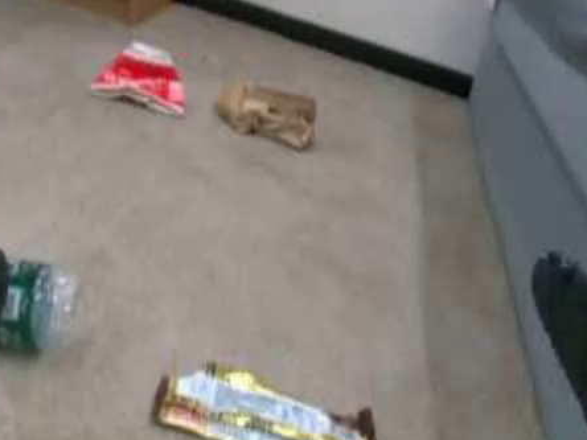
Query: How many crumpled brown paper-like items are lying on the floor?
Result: There is one crumpled brown item on the floor.
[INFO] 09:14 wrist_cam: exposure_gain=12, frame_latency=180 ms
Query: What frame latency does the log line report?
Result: The log line reports a frame latency of 180 ms.
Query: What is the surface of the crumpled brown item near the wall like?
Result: Wrinkled and creased
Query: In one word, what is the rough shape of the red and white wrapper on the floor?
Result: Triangular
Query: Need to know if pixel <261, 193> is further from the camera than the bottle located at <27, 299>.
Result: Yep
